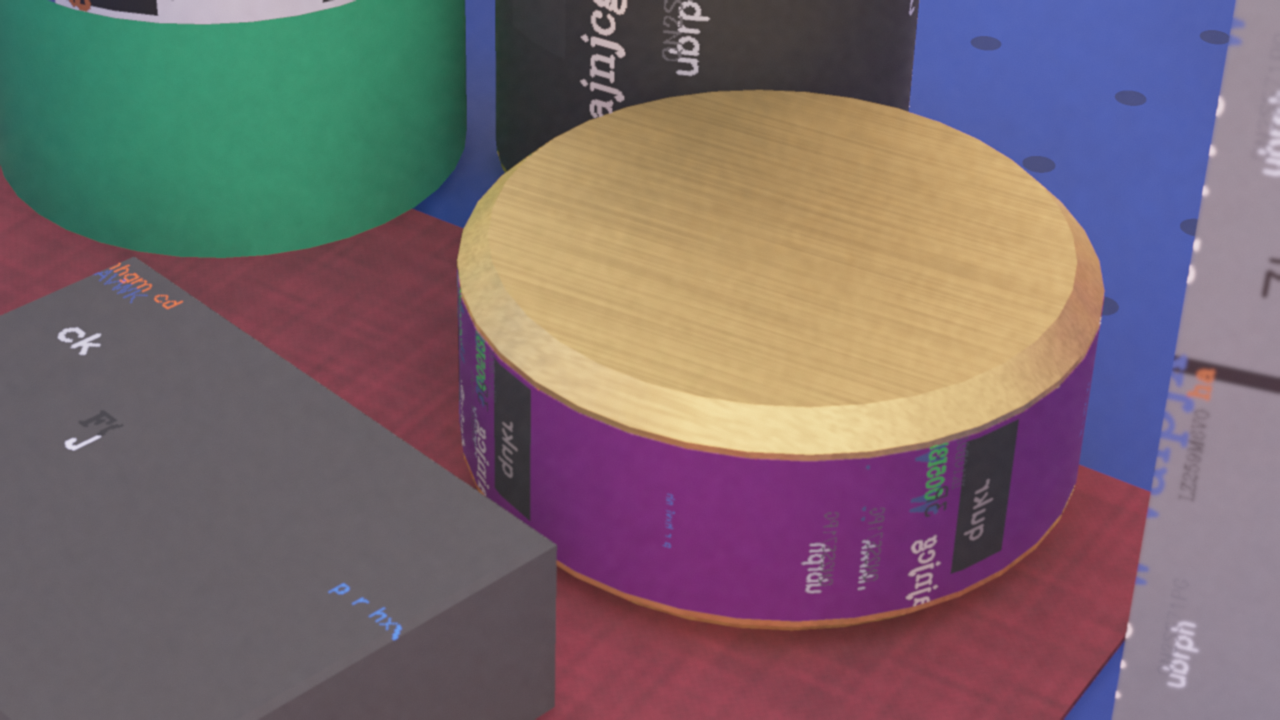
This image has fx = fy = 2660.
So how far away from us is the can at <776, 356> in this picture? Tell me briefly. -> Close to 0.326 meters.
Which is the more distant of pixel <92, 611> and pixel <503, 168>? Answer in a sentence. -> Pixel <503, 168> is more distant.
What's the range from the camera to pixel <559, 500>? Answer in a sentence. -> That's 0.334 meters.
